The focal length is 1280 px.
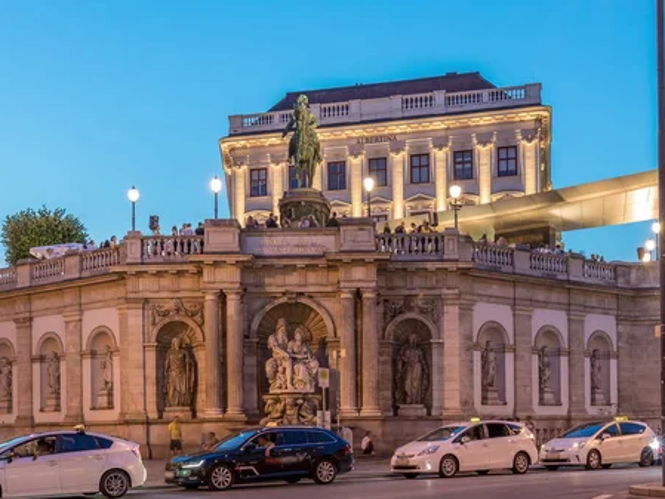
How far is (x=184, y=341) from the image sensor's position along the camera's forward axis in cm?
4452

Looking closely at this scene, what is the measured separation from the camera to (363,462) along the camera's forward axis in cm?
4106

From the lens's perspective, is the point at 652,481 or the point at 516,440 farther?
the point at 516,440

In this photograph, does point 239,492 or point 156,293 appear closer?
point 239,492

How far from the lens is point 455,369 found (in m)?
44.7

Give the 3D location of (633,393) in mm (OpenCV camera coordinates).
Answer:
(12420, 5935, 52714)

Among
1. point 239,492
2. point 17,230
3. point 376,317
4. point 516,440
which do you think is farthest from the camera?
point 17,230

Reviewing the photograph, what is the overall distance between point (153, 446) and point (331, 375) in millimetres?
6587

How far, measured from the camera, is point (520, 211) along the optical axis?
202 feet

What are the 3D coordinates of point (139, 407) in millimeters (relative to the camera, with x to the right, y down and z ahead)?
(-6672, 5492, 44270)

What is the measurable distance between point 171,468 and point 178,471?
539 mm

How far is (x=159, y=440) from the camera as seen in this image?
4386 centimetres

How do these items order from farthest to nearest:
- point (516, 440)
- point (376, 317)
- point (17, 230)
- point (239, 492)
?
point (17, 230), point (376, 317), point (516, 440), point (239, 492)

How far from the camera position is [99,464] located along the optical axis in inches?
1069

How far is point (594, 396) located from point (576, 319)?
3.41 meters

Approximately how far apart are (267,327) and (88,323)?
23.8ft

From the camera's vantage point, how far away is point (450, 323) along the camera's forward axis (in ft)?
147

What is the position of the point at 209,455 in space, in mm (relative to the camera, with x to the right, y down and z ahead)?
(-2885, 4832, 29977)

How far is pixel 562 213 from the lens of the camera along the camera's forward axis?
60281 millimetres

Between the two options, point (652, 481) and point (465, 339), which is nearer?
point (652, 481)

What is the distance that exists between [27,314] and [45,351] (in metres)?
1.61

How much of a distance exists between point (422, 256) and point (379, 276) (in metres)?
1.70

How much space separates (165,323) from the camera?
44267mm
